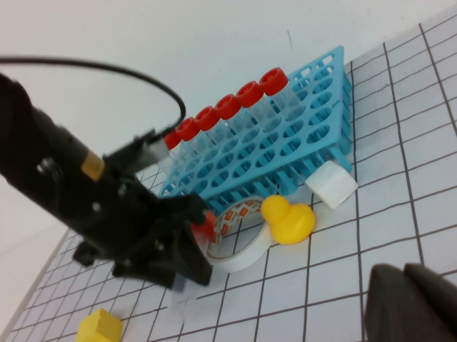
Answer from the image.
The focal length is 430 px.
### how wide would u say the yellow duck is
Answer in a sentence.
To fit around the yellow duck, the fingers should spread 0.042 m.

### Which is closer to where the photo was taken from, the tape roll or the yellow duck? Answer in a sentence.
Depth-wise, of the tape roll and the yellow duck, the nearer is the yellow duck.

